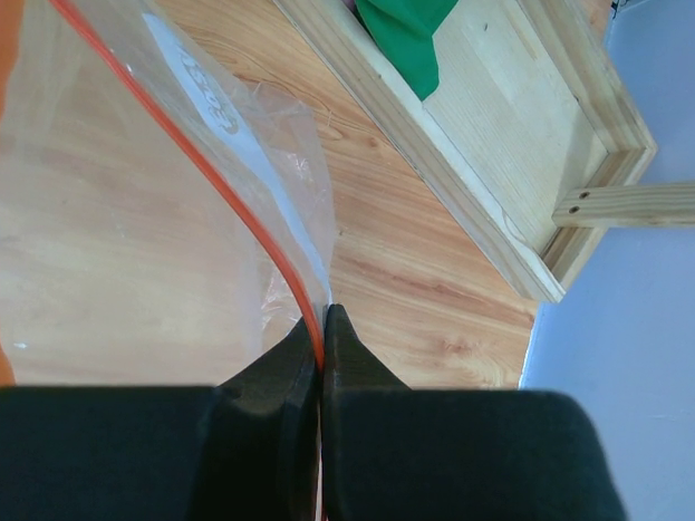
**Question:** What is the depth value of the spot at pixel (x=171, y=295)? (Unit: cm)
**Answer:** 33.2

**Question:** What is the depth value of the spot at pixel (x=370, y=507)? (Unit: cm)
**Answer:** 2.8

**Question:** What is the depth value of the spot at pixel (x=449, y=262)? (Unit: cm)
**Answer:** 44.5

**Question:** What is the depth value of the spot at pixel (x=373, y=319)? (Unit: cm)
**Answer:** 41.0

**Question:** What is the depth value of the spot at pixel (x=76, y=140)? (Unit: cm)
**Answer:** 29.7

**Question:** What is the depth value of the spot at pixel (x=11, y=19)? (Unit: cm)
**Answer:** 27.7

